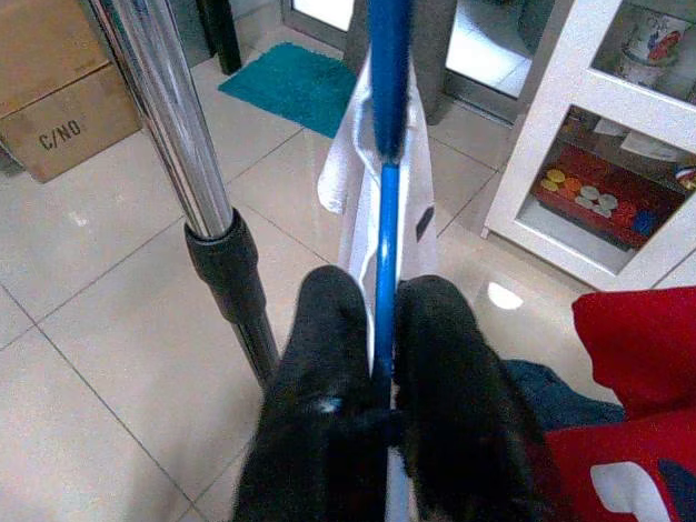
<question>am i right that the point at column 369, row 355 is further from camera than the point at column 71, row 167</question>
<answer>No.</answer>
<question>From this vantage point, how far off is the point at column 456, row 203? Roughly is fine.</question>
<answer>About 103cm.</answer>
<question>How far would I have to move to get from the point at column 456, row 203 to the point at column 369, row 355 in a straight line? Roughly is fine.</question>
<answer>Somewhere around 100cm.</answer>
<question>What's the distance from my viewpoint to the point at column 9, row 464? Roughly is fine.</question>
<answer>81cm.</answer>
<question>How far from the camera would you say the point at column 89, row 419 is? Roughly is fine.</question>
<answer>It's about 85cm away.</answer>
